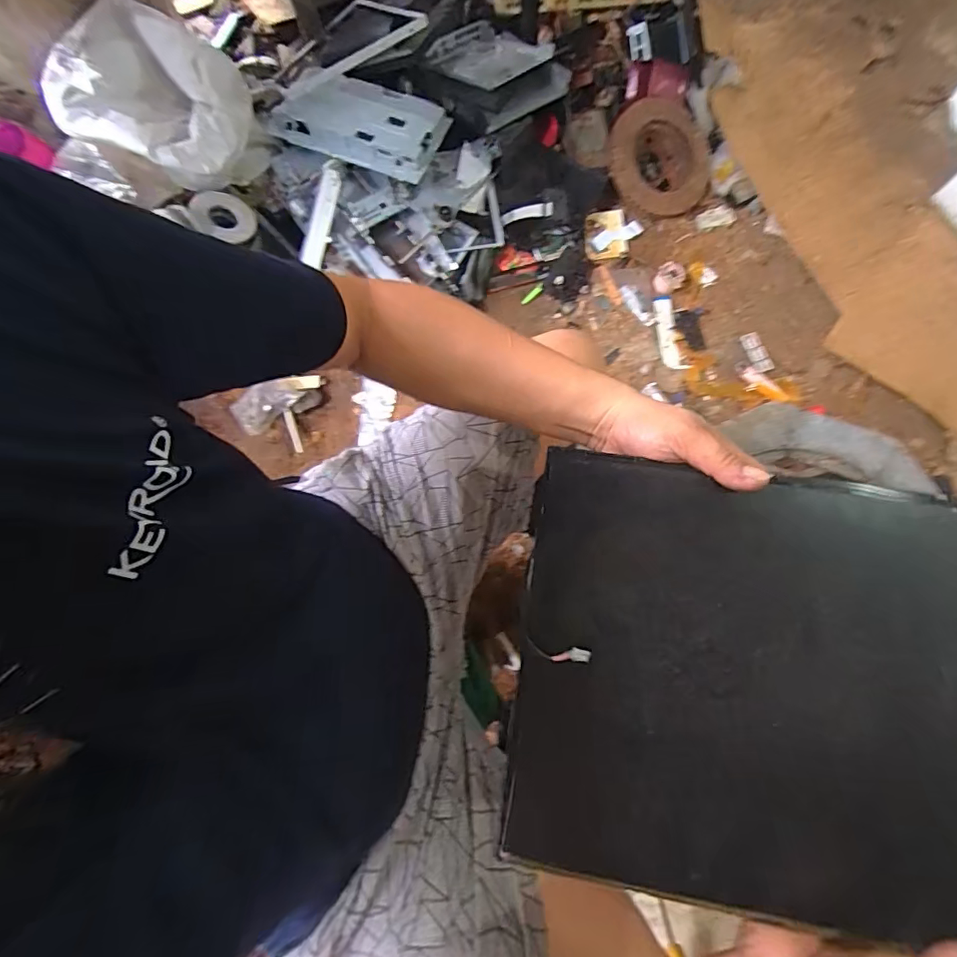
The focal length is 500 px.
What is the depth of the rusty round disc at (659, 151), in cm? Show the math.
Edge pixels: (659, 97), (659, 219)
Actual span ≈ 28.3 cm
Span in pixels = 219 - 97 = 122 px
Depth = focal length * actual span / span in pixels = 500 * 28.3 / 122 = 116.0 cm
